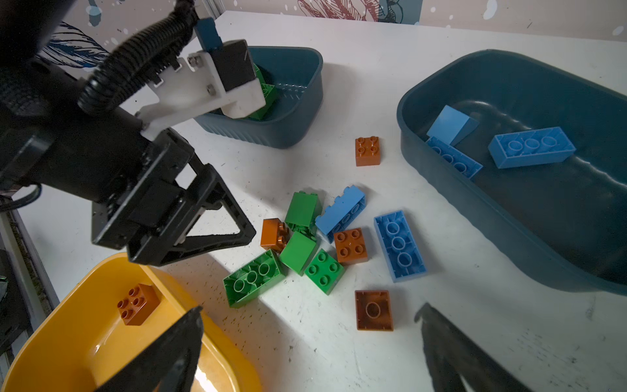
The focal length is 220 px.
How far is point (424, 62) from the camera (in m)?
0.378
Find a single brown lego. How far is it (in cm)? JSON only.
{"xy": [367, 151], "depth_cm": 29.4}
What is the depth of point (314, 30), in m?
0.513
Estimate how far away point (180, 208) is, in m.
0.133
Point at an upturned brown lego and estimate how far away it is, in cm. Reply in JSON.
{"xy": [373, 310], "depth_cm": 21.0}
